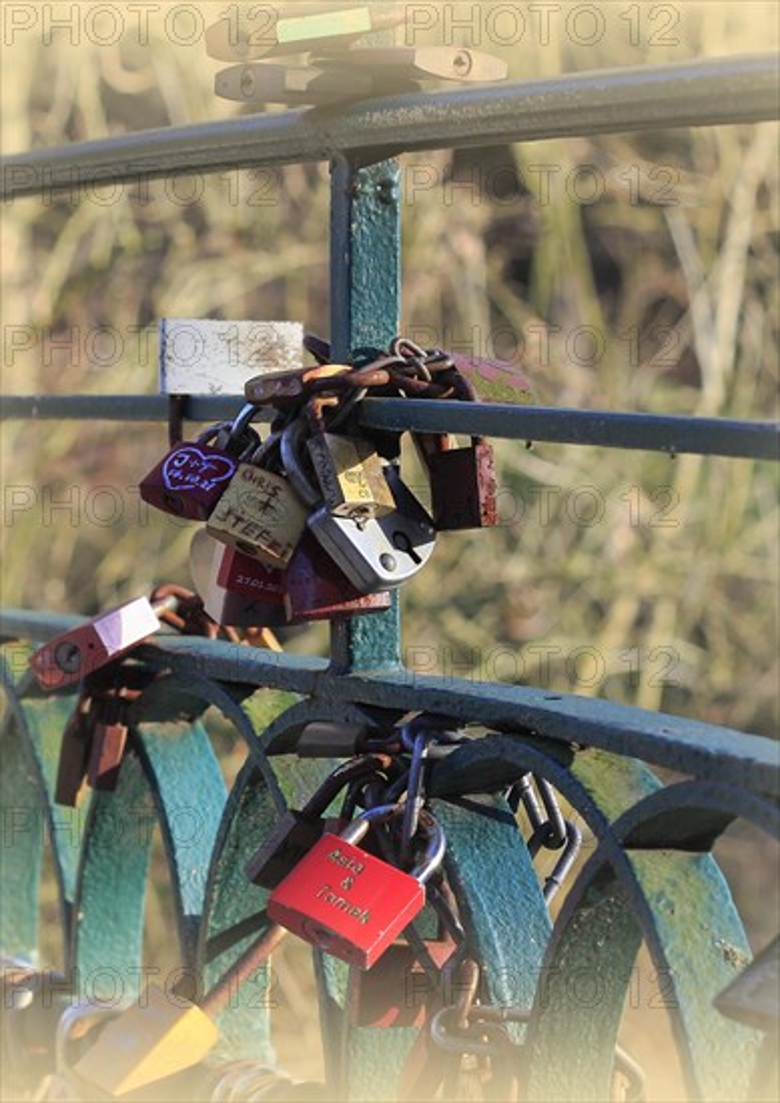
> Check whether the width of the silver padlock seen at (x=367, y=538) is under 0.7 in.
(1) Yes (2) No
(2) No
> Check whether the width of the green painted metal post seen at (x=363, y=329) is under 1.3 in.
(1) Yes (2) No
(1) Yes
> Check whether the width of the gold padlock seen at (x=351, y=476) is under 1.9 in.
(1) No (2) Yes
(2) Yes
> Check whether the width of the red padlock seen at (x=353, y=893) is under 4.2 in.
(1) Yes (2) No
(1) Yes
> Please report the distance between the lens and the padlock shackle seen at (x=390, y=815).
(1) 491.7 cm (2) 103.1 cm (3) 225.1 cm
(2) 103.1 cm
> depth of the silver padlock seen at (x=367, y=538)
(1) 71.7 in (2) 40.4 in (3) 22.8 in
(2) 40.4 in
